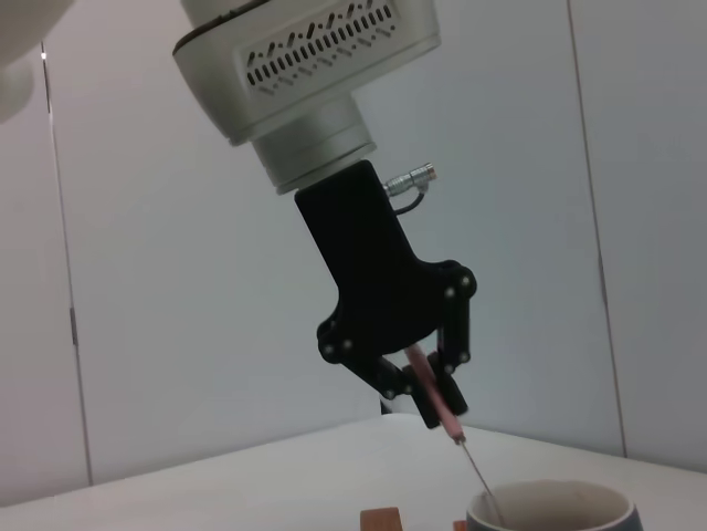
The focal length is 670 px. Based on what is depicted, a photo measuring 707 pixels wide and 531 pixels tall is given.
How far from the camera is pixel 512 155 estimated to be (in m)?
0.757

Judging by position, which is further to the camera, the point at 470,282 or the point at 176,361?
the point at 176,361

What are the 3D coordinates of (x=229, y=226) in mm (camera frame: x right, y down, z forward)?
(-179, -55, 908)

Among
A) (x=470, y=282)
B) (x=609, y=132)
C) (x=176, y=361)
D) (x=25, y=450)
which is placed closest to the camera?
(x=470, y=282)

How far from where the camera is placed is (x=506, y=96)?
2.486 feet

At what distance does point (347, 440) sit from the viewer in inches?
33.93

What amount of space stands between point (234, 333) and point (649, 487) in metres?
0.535

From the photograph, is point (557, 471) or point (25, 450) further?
point (25, 450)

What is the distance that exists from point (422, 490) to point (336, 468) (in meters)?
0.137

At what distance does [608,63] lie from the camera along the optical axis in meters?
0.639

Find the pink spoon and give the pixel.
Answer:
(433, 392)

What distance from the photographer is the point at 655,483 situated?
0.585 meters

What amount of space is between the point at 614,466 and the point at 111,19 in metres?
0.779

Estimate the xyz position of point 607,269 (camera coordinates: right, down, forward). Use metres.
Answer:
(0.242, 0.002, 0.661)

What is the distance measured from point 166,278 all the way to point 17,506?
0.996ft

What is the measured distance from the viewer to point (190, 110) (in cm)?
89.4

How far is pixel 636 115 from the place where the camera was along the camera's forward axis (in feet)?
2.025

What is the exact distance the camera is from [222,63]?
26.6 cm
